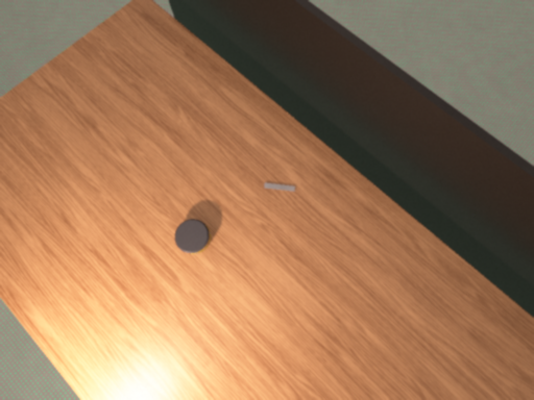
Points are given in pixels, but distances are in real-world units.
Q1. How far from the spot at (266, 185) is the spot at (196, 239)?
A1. 22.6 cm

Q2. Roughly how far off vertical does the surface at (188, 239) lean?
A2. 90 deg

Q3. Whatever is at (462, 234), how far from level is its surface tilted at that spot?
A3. 90 deg

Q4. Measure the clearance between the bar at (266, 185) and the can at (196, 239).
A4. 17.9 cm

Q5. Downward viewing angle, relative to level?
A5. 75 deg

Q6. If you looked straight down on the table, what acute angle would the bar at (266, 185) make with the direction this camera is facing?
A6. 85 deg

